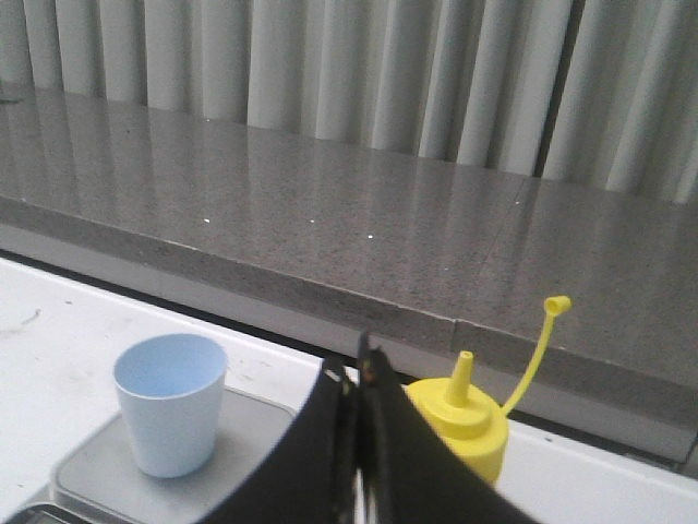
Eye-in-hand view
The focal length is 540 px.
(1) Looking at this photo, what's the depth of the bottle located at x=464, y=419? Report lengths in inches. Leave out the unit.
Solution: 10.8
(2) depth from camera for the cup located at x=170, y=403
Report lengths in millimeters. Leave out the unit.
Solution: 340
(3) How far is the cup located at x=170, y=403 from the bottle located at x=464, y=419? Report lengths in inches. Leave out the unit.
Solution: 7.2
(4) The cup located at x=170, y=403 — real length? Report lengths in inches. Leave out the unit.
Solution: 3.9
